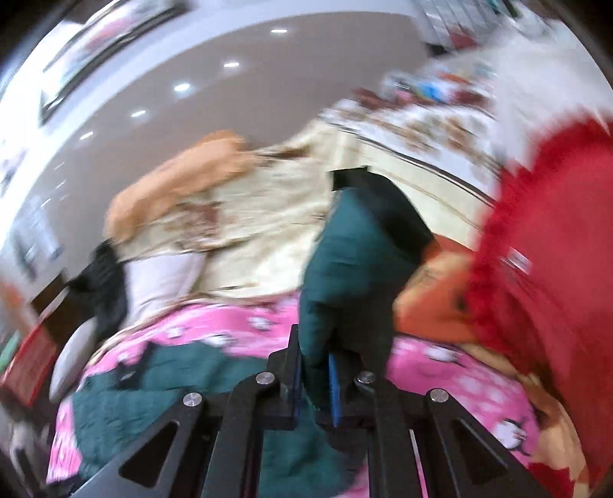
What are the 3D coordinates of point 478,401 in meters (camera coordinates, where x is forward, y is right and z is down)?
(0.171, 0.177, 0.135)

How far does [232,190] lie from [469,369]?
919 millimetres

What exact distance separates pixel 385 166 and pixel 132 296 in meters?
0.993

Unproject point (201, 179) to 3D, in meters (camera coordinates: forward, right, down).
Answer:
(0.814, -0.422, -0.366)

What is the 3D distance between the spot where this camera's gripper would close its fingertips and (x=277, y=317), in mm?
360

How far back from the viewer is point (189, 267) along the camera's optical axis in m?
0.821

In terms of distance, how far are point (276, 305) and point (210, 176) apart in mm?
628

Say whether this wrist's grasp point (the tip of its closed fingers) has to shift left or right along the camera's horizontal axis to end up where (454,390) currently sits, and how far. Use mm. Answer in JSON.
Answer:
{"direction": "right", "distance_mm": 156}

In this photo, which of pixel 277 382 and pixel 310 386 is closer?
pixel 277 382

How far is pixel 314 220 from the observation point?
2.845 ft

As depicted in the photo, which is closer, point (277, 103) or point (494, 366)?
point (494, 366)

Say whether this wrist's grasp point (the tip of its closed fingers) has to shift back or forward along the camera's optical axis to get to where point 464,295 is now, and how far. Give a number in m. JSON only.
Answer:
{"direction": "forward", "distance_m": 0.133}

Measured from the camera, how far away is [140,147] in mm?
891

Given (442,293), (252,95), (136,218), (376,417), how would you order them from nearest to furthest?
(376,417) → (442,293) → (136,218) → (252,95)

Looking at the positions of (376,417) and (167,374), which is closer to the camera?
(376,417)

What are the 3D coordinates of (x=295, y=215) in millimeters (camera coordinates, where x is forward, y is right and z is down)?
(879, -48, -214)

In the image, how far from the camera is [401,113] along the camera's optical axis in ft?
1.529

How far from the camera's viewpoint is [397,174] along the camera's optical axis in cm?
58.3

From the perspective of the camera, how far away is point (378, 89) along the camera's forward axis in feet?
3.086

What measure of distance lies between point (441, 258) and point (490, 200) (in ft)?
0.508

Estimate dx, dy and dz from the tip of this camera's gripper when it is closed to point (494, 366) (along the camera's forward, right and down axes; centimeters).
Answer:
(6.3, 21.2, 7.2)

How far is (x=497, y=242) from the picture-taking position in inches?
8.88

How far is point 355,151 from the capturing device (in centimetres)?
74.1

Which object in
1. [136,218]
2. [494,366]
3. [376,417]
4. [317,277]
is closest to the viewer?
[376,417]

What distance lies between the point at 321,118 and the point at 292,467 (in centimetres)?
123.6

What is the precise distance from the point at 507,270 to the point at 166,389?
505mm

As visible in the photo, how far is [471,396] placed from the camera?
180 mm
